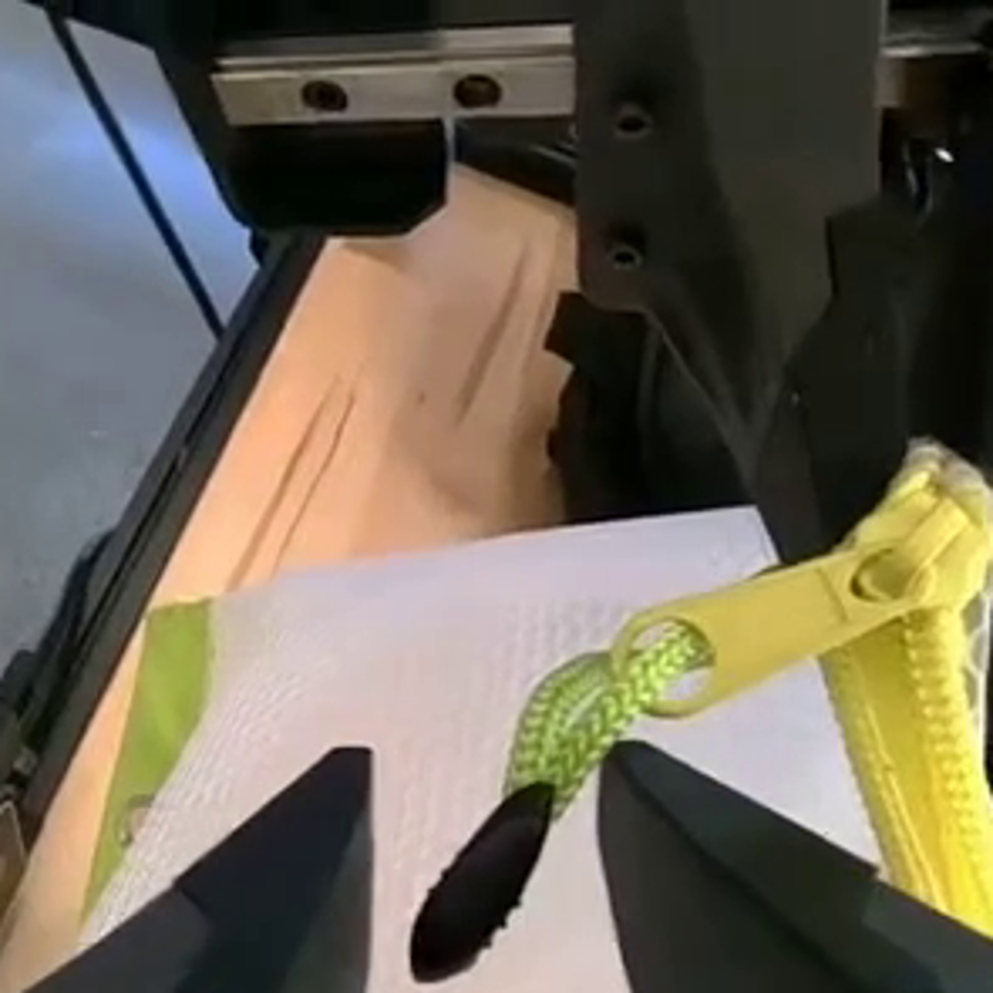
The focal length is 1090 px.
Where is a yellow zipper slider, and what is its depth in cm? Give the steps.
Pixel: (913, 557)
Opposite edges: (710, 664), (992, 494)
Span in pixels = √((992 - 710)² + (664 - 494)²) = 329 px
True span ≈ 2.9 cm
Distance from the camera = focal length × true span / span in pixels = 1090 × 2.9 / 329 = 9.6 cm
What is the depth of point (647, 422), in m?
0.36
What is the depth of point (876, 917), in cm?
6.8
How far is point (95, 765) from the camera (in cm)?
30.3
